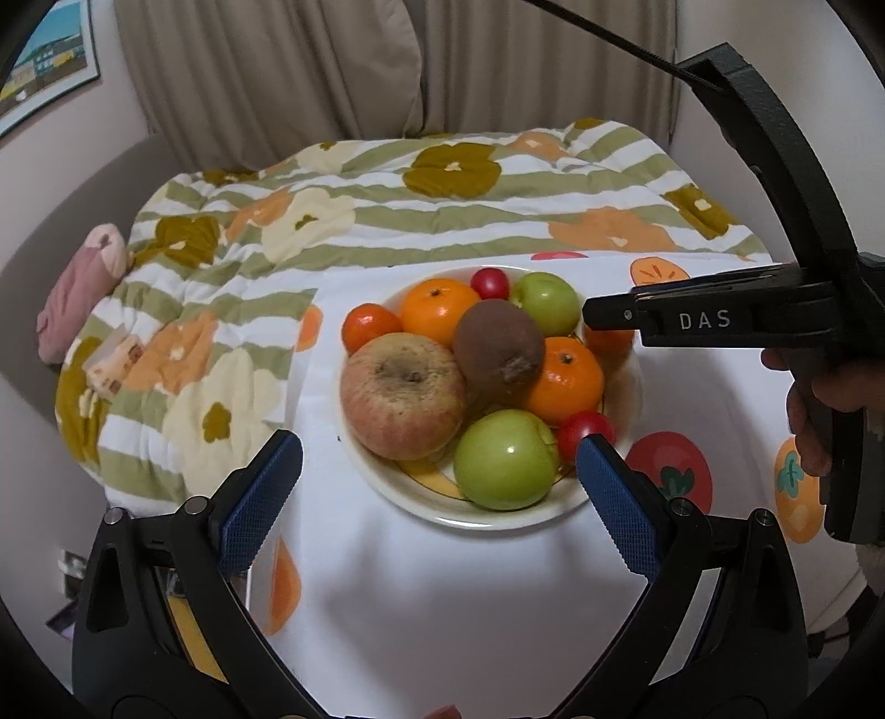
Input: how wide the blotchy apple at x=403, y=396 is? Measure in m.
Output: 0.065 meters
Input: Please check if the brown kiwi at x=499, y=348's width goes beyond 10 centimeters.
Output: no
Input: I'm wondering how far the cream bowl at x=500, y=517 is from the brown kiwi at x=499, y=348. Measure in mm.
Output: 86 millimeters
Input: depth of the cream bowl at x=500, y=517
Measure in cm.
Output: 15.1 centimeters
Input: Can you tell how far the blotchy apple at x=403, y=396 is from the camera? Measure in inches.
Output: 6.4 inches
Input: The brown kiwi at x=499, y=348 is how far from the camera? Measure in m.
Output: 0.165 meters
